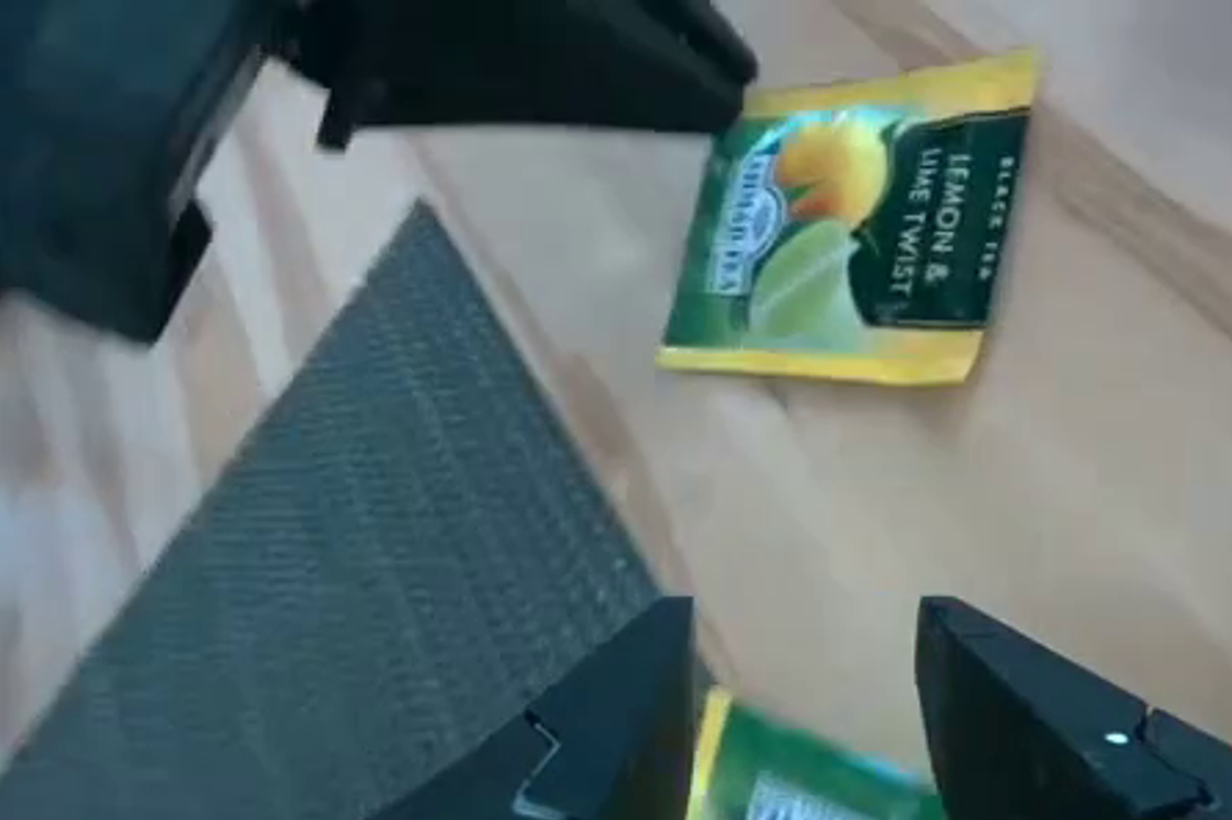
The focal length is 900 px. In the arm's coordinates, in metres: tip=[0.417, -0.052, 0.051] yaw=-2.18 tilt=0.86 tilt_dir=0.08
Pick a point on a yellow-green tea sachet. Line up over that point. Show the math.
Yellow-green tea sachet: pixel (863, 169)
Where the gripper would land: (993, 675)
Offset right in the image ≈ -0.018 m
Offset up in the image ≈ 0.103 m
Image right, in the arm's axes = (cos(yaw), sin(yaw)) = (cos(-2.18), sin(-2.18)) = (-0.572, -0.820)
Image up, in the arm's axes = (-sin(yaw), cos(yaw)) = (0.820, -0.572)
Move = offset right × image right + offset up × image up = -0.018 × (-0.572, -0.820) + 0.103 × (0.820, -0.572) = (0.095, -0.044) m
New position = tip + move = (0.417, -0.052) + (0.095, -0.044) = (0.512, -0.096) m
Distance to move = √(0.095² + (-0.044)²) = 0.105 m
Lined up already (within 0.02 m)? 0.105 ≥ 0.02, so no
